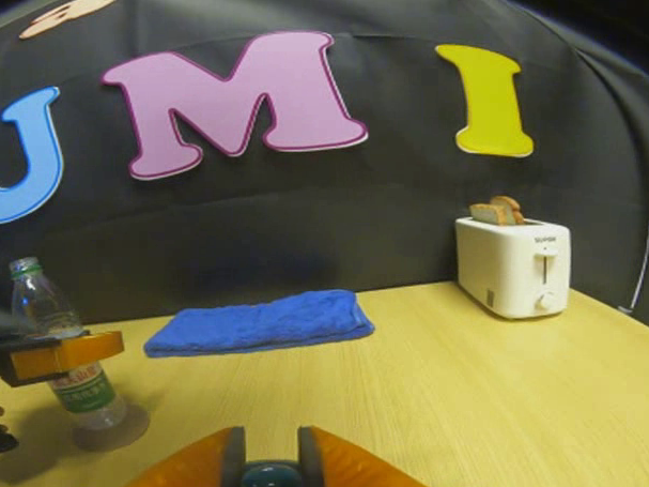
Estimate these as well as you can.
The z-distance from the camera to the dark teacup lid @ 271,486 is 3.1 inches.
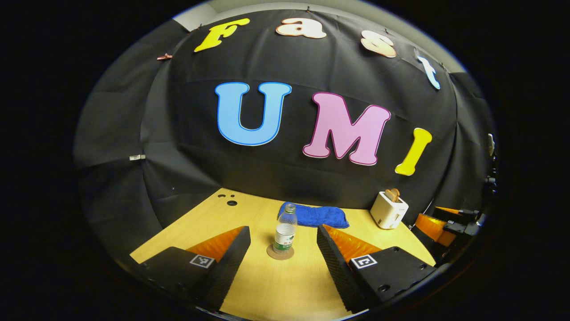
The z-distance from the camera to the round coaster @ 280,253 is 14.4 inches.
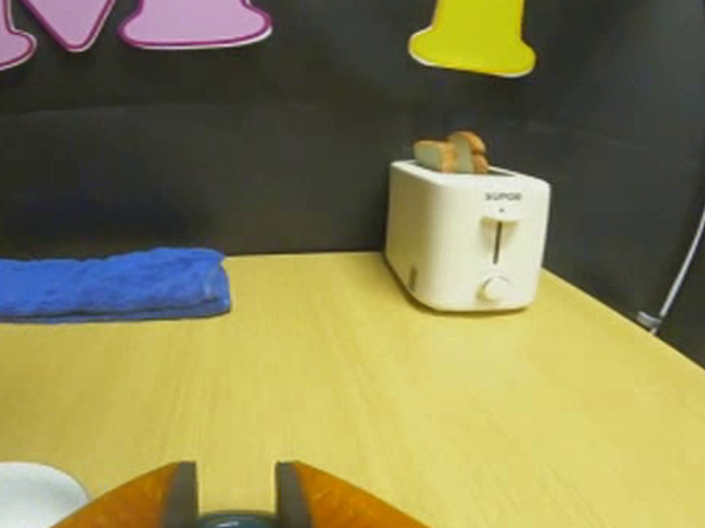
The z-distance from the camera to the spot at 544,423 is 11.9 inches.
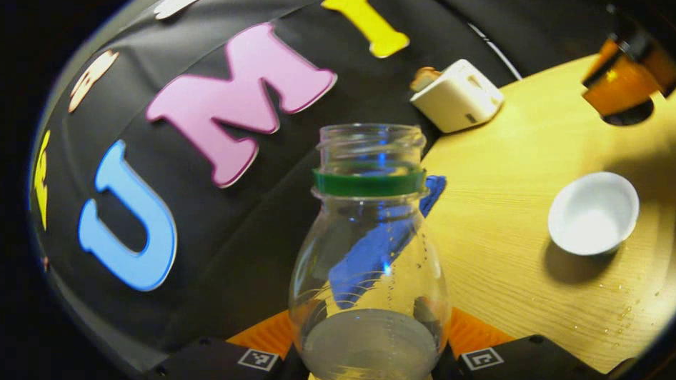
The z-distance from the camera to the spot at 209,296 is 17.3 inches.
